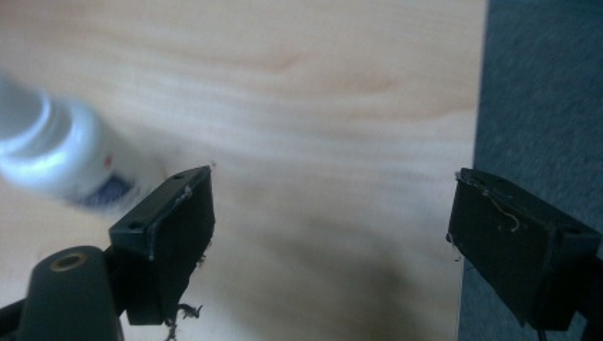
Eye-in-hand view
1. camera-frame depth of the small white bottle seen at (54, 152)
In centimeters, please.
9 centimeters.
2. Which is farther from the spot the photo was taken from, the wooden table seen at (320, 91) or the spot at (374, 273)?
The wooden table seen at (320, 91).
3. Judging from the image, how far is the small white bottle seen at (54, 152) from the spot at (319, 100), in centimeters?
11 centimeters.
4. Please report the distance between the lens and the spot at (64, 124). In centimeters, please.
9 centimeters.
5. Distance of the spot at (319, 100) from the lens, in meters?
0.15 meters.
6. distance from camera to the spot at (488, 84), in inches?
37 inches.
